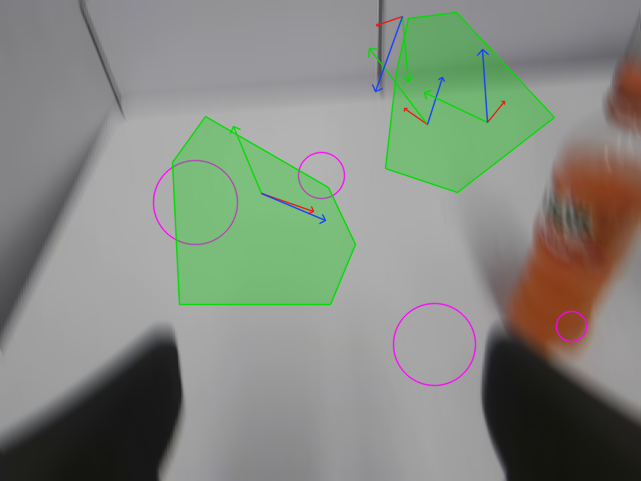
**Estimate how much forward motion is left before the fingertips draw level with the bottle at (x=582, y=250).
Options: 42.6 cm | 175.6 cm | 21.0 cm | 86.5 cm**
21.0 cm

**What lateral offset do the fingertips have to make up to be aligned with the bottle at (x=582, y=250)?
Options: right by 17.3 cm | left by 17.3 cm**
right by 17.3 cm

